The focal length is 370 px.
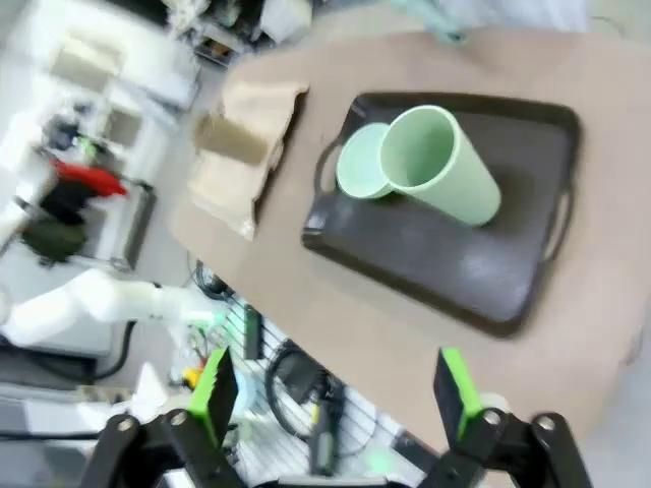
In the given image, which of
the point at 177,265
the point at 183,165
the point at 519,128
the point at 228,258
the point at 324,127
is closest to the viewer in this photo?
the point at 519,128

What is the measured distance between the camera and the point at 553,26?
0.39 meters

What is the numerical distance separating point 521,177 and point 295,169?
43.8 centimetres

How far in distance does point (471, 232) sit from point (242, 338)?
70.1 cm

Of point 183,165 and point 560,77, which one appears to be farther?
point 183,165

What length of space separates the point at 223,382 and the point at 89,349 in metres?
4.71

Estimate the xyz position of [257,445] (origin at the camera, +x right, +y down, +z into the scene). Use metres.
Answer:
(-0.181, 0.486, 0.830)

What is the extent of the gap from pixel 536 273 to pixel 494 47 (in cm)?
34.2

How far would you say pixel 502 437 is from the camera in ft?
0.28

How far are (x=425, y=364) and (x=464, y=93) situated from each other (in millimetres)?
388

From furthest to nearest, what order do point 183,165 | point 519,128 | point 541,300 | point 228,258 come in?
point 183,165 > point 228,258 > point 519,128 > point 541,300

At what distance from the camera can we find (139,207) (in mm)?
3926

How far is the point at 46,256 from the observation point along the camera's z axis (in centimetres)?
337.4

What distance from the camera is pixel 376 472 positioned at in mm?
597

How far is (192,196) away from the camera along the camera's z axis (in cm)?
102.2

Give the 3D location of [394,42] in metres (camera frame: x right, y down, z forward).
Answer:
(0.118, -0.388, 0.597)

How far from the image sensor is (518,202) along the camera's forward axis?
0.41 metres

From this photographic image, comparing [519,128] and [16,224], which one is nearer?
[519,128]

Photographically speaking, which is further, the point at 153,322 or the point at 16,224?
the point at 153,322

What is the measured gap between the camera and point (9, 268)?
3174 mm

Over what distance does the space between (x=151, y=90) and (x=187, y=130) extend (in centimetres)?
75.2

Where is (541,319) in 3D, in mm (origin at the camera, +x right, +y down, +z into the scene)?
(240, 76, 367)

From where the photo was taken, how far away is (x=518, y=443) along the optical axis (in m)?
0.08
